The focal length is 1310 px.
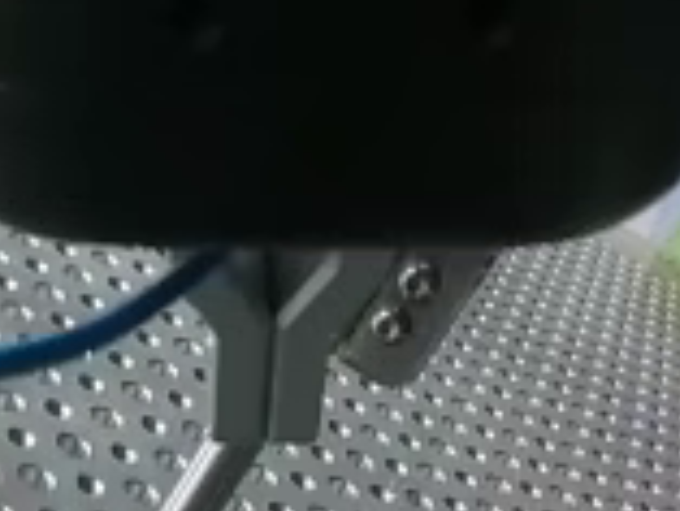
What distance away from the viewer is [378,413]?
412mm

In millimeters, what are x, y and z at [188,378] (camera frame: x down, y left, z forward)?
(35, 43, 369)

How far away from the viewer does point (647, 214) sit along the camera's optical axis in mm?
891

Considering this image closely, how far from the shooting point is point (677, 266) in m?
0.802

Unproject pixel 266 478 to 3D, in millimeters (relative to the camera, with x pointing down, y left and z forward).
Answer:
(59, 19, 348)

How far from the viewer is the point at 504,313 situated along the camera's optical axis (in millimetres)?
562

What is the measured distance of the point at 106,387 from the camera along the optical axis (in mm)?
341

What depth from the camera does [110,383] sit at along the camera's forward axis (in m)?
0.343

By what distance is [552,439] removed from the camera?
18.43 inches

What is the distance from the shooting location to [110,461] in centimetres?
31.2

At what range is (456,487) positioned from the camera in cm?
39.8

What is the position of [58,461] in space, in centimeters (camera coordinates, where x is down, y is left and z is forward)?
(4.8, 6.6, 30.1)
